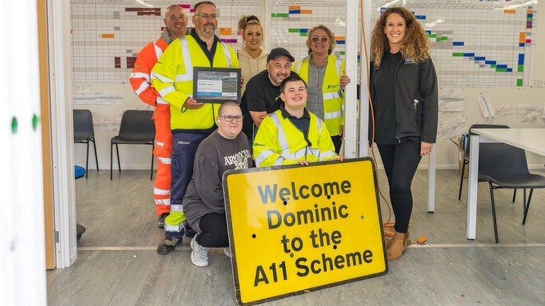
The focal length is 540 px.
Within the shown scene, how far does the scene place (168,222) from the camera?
3564 mm

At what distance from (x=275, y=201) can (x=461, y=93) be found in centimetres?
454

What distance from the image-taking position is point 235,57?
12.1 ft

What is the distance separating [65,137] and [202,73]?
35.7 inches

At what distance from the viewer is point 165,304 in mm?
2689

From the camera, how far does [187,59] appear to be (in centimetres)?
343

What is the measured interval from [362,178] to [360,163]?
3.5 inches

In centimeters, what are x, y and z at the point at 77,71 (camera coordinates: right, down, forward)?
(-233, -98, 645)

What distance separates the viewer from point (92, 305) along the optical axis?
105 inches

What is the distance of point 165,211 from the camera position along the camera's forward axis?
13.1 ft

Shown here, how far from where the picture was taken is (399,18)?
127 inches

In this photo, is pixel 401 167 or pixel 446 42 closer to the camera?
pixel 401 167

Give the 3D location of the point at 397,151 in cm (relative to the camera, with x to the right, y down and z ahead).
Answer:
(78, -1, 334)

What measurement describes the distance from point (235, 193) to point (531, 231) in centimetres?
249

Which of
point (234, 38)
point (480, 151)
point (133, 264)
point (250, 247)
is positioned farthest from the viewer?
point (234, 38)

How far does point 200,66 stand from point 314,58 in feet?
2.75

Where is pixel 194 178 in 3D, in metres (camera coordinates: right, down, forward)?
(-0.46, 0.15, 3.15)

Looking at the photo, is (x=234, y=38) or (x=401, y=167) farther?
(x=234, y=38)

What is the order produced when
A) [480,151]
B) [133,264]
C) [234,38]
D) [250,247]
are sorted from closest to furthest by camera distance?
[250,247]
[133,264]
[480,151]
[234,38]

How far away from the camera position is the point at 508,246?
3.64 m

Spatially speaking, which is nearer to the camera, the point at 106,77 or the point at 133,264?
the point at 133,264

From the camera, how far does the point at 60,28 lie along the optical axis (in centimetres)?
306

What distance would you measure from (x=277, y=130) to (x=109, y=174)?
3772mm
